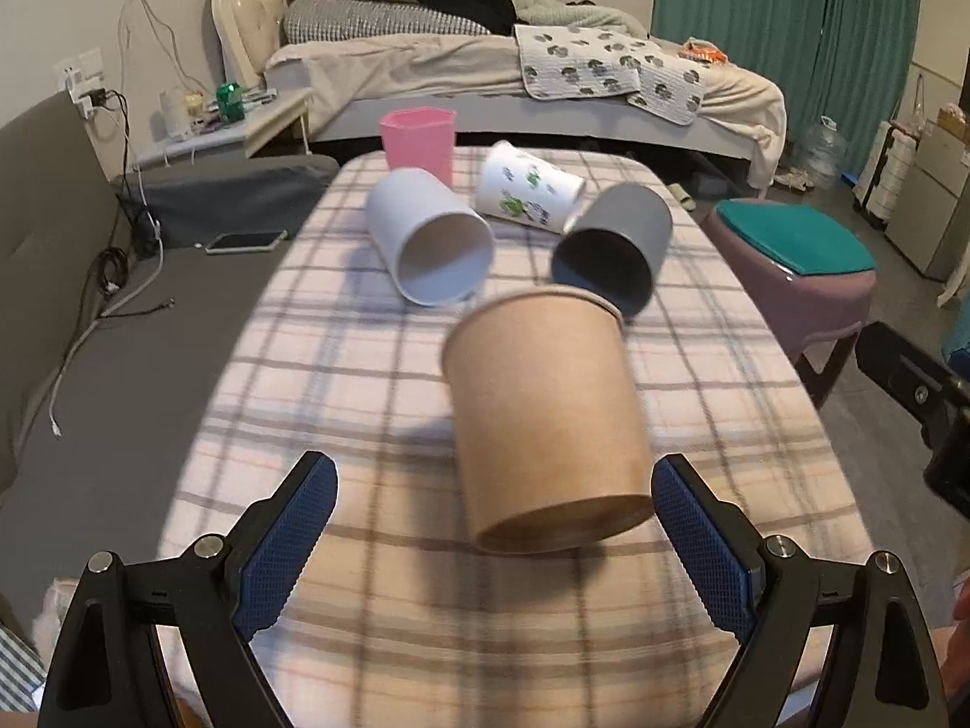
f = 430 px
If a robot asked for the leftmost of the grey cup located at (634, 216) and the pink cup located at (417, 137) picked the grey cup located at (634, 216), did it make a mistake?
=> Yes
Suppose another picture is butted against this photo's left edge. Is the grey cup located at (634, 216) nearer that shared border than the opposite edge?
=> No
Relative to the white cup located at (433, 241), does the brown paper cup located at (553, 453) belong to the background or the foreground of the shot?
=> The foreground
